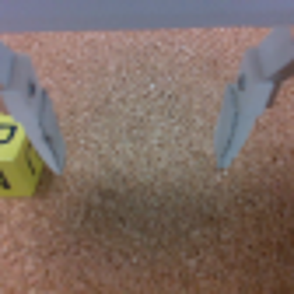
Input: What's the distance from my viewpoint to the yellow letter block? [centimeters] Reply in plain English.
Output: Maybe 19.6 cm.
